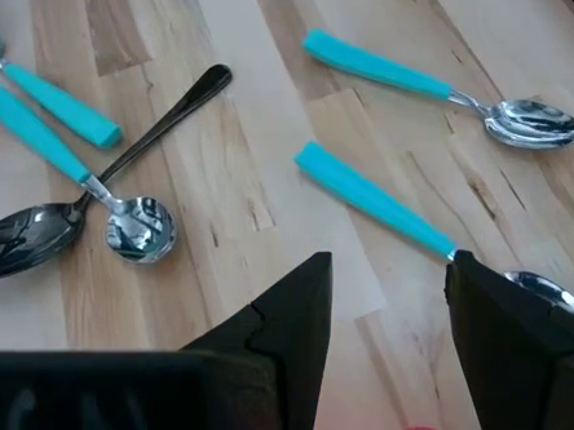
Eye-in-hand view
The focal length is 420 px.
Distance and direction, both horizontal and vertical, from the gripper's aim to the teal handle at (341, 56) (cm)? Roughly is fine. Left by 2 cm, up by 5 cm.
Should the end effector go left or right so it's aligned with the dark spoon at (29, 236)? Left.
What is the distance between the camera and the dark spoon at (29, 236) (cm)? Roughly is fine. About 23 cm.
